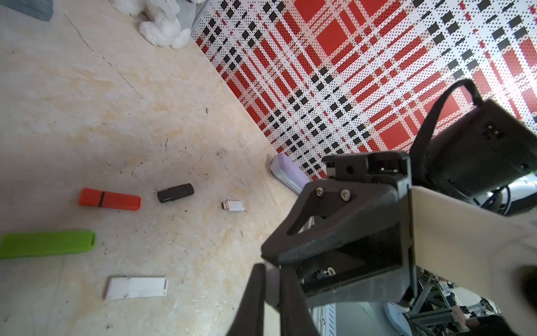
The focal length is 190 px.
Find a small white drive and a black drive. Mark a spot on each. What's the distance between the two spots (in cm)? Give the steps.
Small white drive: pixel (233, 206), depth ≈ 36.9 cm
Black drive: pixel (175, 192), depth ≈ 28.5 cm
Offset in the image plane ≈ 8.1 cm
Depth offset = 36.9 − 28.5 = 8.4 cm
Straight-line distance = √(offset in the image plane² + depth offset²) = √(8.1² + 8.4²) = 11.7 cm
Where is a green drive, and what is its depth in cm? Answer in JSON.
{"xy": [47, 244], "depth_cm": 16.8}
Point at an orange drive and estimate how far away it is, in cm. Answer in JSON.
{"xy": [109, 200], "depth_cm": 21.8}
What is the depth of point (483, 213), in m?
0.093
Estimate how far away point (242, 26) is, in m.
0.641
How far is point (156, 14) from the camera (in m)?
0.412
